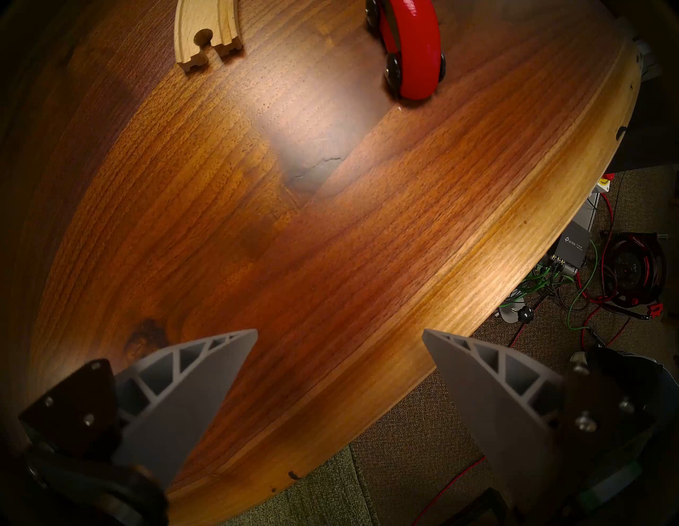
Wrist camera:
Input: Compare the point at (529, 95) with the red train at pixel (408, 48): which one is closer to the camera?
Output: The red train at pixel (408, 48).
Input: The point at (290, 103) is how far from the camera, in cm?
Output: 14.1 centimeters.
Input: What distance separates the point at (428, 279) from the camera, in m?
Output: 0.155 meters.
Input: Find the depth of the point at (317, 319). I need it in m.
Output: 0.157 meters.
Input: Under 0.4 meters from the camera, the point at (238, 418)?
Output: Yes.
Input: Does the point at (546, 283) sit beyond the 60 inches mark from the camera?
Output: No.
